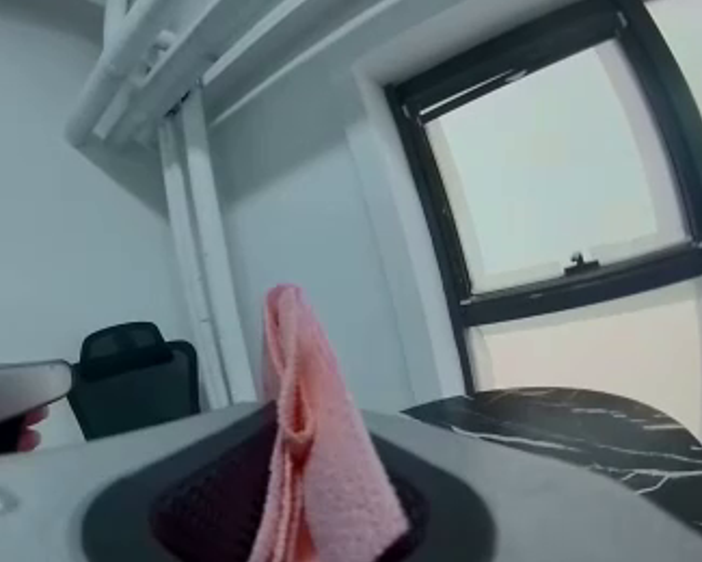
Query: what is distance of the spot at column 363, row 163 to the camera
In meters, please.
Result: The spot at column 363, row 163 sits about 0.945 meters away.
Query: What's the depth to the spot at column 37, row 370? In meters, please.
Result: 0.132 meters from the camera.
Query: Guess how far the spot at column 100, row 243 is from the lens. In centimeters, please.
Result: Around 105.9 centimeters.
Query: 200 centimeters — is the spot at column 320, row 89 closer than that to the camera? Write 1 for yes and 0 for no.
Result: 1
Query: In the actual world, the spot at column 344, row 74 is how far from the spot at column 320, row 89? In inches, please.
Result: About 4.0 inches apart.
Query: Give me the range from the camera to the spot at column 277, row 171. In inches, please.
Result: The spot at column 277, row 171 sits about 44.0 inches away.
